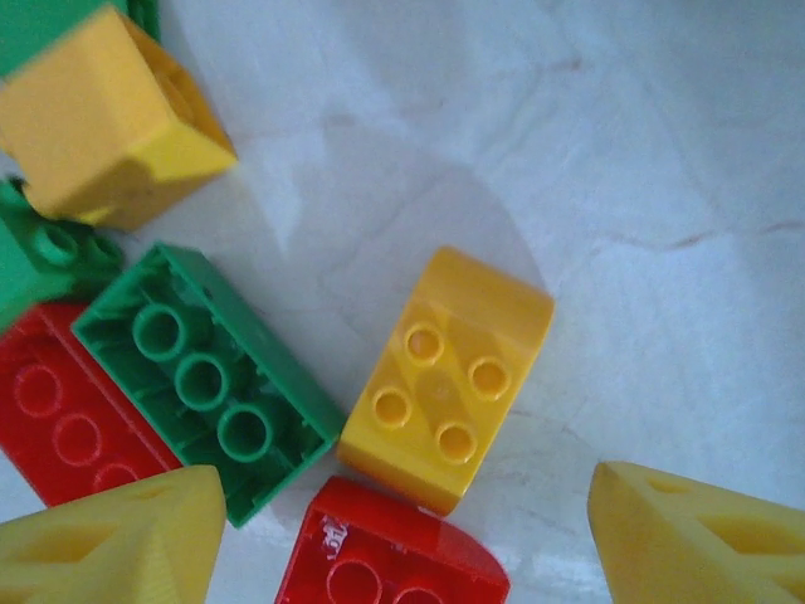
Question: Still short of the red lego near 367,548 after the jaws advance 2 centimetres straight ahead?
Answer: No.

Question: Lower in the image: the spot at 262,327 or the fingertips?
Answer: The fingertips.

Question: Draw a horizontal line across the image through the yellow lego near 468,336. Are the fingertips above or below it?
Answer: Below.

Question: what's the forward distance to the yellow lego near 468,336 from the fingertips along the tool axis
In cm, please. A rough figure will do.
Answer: Roughly 3 centimetres.

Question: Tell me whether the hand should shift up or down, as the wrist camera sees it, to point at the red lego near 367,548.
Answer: Down.

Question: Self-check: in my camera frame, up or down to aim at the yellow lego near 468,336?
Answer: Up.

